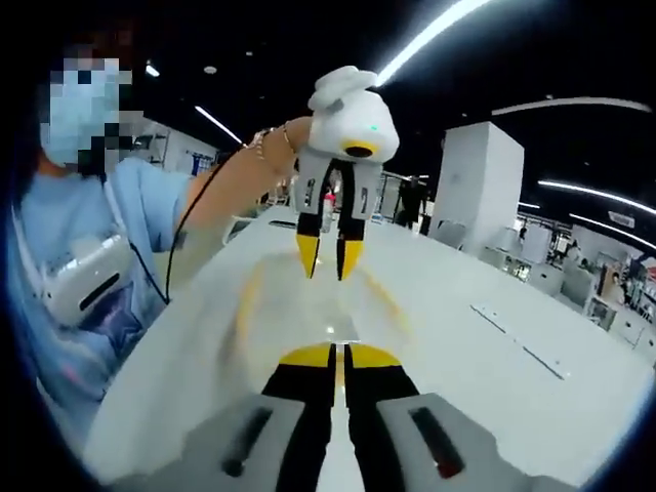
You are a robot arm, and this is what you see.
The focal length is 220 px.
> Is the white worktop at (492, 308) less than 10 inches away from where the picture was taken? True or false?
False
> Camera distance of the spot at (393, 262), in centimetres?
67.0 centimetres
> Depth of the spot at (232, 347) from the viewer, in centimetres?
19.8 centimetres
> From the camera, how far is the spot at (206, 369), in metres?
0.156 metres
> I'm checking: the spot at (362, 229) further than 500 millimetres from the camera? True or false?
False
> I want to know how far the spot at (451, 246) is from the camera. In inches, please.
69.1 inches
